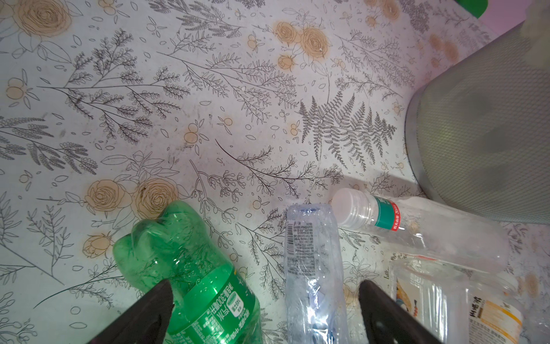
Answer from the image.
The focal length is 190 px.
(1) For the green bottle located at 184,261, what's the left/right correction for the gripper?
Solution: Close to 5.9 centimetres left.
(2) For the white-capped bottle located at 417,226, what's the left/right correction for the gripper?
Solution: Close to 15.4 centimetres right.
(3) Along the approach direction, how far is the green bottle located at 184,261 past the fingertips?
Solution: Approx. 3.4 centimetres.
